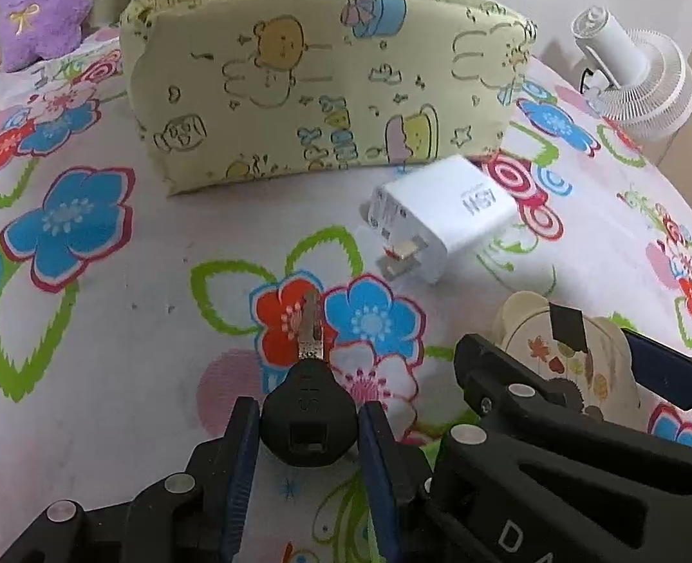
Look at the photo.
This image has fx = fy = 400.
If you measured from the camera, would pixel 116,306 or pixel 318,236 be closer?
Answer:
pixel 116,306
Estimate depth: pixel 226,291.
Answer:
158 mm
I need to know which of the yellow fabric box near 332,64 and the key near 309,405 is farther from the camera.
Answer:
the yellow fabric box
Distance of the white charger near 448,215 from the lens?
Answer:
161 mm
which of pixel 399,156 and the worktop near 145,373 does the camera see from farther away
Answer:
pixel 399,156
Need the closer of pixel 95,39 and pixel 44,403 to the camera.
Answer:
pixel 44,403
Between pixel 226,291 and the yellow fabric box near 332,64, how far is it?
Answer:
106 mm
